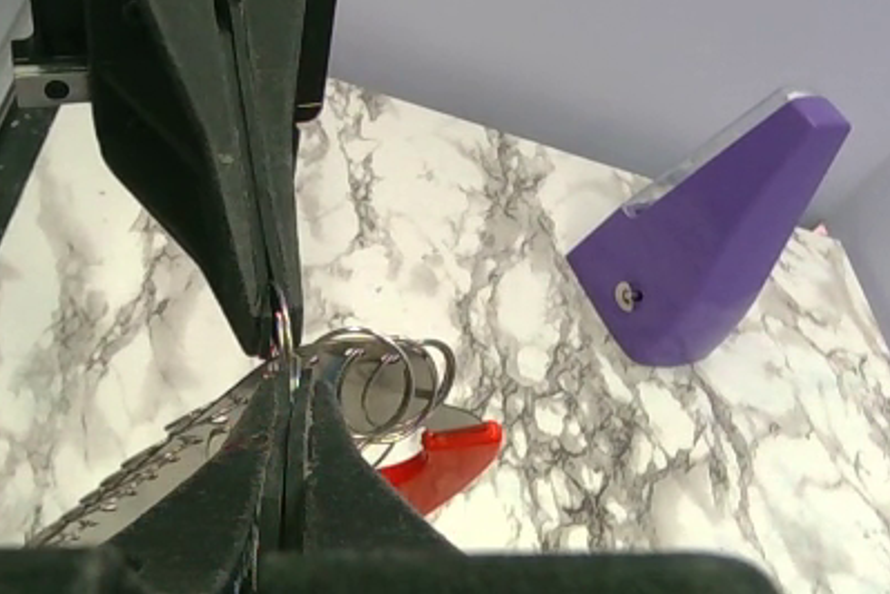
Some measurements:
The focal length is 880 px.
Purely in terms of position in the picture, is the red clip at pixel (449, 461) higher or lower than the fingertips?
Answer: lower
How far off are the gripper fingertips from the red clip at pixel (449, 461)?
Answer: 8 centimetres
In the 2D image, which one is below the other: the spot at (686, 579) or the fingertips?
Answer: the spot at (686, 579)
